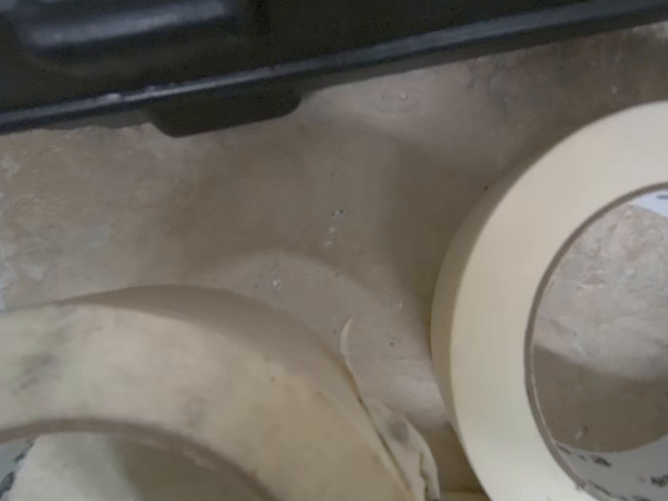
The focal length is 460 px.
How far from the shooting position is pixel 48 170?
15.6cm

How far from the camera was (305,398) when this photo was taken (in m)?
0.07

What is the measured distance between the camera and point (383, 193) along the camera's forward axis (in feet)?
0.48

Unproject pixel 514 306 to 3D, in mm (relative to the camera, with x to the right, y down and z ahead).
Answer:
(44, 13, 108)

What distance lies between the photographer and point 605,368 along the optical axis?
140 mm

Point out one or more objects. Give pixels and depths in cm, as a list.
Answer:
- gripped roll (161, 363): 7.2 cm

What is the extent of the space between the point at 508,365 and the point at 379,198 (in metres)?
0.06

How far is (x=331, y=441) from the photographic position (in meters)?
0.07

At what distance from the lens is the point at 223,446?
7.1 centimetres

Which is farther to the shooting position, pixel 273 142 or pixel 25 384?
pixel 273 142

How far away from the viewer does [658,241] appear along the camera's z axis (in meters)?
0.14

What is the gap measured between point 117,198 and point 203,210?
0.03 metres

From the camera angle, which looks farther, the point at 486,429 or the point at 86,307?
the point at 486,429

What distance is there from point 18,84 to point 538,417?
13.3 cm

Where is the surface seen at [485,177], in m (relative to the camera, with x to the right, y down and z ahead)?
(0.049, -0.022, 0.143)

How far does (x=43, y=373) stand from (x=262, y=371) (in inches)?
1.31

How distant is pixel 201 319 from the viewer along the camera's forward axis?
7.5 centimetres

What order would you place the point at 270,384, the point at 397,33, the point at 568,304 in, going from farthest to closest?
the point at 568,304
the point at 397,33
the point at 270,384
